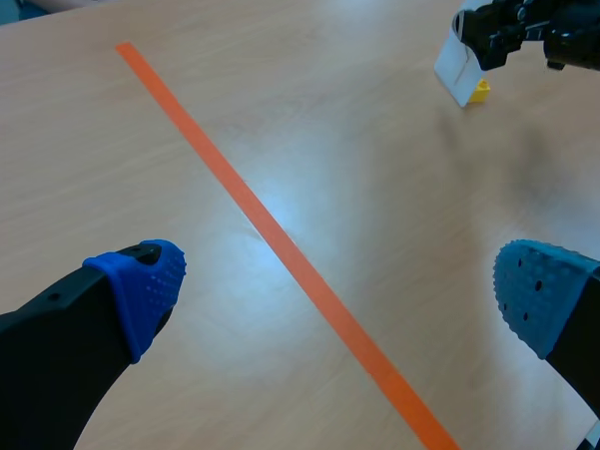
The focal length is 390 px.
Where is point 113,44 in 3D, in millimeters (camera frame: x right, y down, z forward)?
(-216, -210, 463)

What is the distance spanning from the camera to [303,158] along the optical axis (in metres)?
0.400

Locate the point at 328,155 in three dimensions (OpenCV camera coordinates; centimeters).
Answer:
(3.0, -7.1, 40.5)

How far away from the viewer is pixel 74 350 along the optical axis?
7.5cm

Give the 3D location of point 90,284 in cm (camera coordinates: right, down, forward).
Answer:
(-4.2, 1.2, 7.8)

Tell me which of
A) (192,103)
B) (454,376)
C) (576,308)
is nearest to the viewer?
(576,308)

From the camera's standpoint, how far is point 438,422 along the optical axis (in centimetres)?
28.0

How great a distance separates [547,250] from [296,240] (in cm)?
26.9

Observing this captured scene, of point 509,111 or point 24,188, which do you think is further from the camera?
point 509,111

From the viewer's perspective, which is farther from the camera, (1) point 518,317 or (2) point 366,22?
(2) point 366,22

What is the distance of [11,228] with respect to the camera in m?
0.333

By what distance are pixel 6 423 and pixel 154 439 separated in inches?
9.34

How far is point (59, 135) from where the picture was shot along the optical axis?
1.275 ft

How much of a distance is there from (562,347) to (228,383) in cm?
24.5

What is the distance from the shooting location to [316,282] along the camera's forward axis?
1.083 ft

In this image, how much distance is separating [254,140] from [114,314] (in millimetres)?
338

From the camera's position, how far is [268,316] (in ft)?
1.022

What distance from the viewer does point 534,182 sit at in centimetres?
41.2

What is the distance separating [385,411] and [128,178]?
30.0 centimetres

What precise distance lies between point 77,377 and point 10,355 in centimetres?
1.7

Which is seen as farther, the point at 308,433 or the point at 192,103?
the point at 192,103

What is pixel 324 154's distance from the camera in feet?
1.330

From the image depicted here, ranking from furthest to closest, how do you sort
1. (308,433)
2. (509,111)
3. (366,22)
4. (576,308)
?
1. (366,22)
2. (509,111)
3. (308,433)
4. (576,308)
